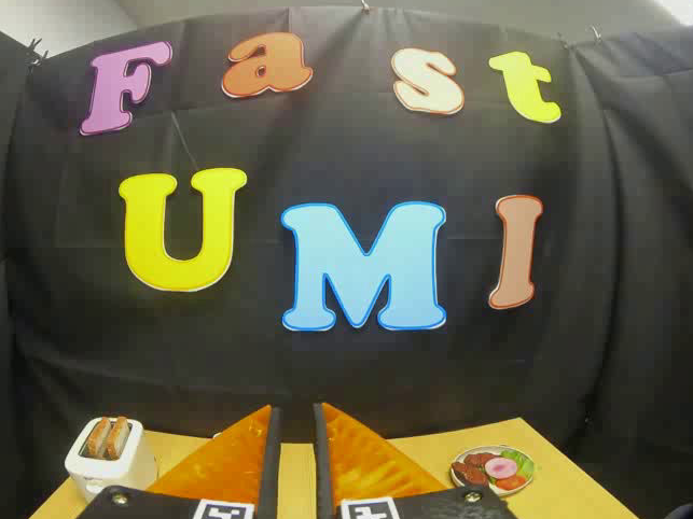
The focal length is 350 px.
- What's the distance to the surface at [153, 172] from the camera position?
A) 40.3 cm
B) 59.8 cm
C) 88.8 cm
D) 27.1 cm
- B
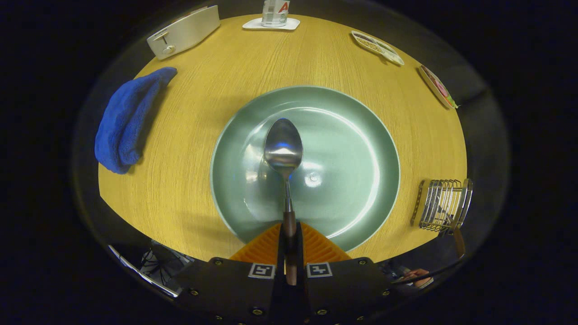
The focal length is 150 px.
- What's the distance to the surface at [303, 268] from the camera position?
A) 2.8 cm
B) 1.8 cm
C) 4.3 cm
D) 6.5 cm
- D
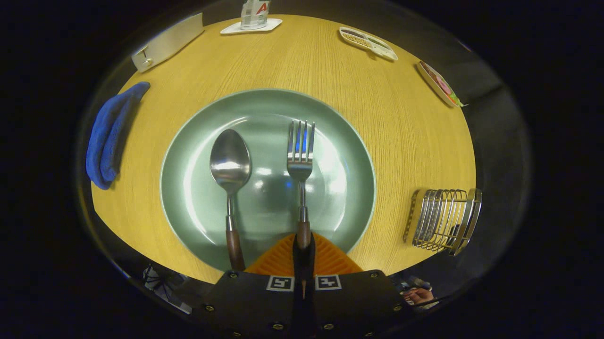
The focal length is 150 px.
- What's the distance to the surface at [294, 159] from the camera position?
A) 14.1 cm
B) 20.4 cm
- A
